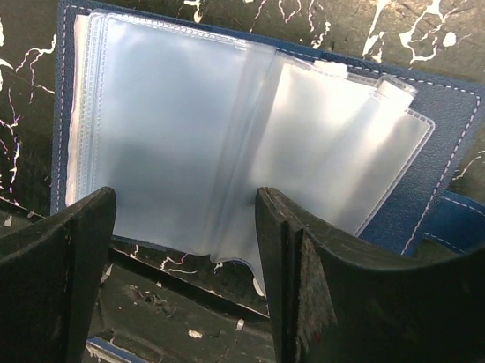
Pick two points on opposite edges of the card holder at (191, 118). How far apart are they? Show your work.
Actual size ≈ 13.4 cm
Opposite edges: (72, 113), (387, 194)
Size in pixels = √((387 − 72)² + (194 − 113)²) = 325 px
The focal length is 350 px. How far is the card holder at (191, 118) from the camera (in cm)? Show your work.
Distance = focal length × actual size / size in pixels = 350 × 13.4 / 325 = 14.4 cm
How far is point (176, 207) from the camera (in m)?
0.157
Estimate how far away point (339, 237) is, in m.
0.089
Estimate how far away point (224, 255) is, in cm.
16.7
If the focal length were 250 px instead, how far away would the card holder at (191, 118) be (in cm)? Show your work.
Distance = focal length × actual size / size in pixels = 250 × 13.4 / 325 = 10.3 cm
